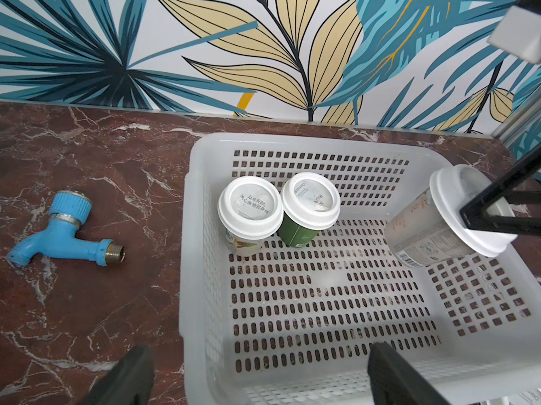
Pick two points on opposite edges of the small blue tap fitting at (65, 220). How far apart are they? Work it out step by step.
Physical span ≈ 7.1 cm
Opposite edges: (65, 258), (66, 190)
Span in the image = √((66 - 65)² + (258 - 190)²) = 68 px
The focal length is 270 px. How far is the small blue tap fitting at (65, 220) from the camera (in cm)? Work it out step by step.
Distance = focal length × physical span / span in the image = 270 × 7.1 / 68 = 28.2 cm
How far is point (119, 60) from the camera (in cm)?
43.2
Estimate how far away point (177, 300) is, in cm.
30.1
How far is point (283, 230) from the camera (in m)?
0.350
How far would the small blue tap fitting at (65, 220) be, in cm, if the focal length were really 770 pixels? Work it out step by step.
Distance = focal length × physical span / span in the image = 770 × 7.1 / 68 = 80.4 cm
